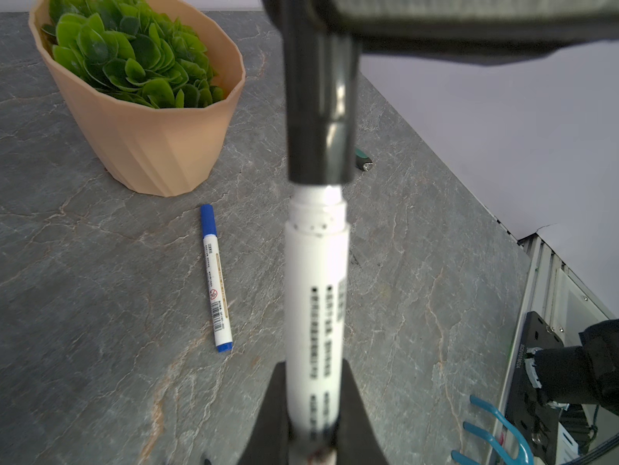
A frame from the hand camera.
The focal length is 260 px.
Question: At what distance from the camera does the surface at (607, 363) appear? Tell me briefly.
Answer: Around 299 mm.

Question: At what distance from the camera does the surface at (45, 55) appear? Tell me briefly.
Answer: Around 153 mm.

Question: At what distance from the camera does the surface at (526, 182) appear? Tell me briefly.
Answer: Around 542 mm.

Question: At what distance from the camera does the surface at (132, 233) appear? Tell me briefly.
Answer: Around 245 mm.

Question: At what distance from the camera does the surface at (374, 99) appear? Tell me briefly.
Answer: Around 546 mm.

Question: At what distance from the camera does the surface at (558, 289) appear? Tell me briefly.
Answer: Around 516 mm.

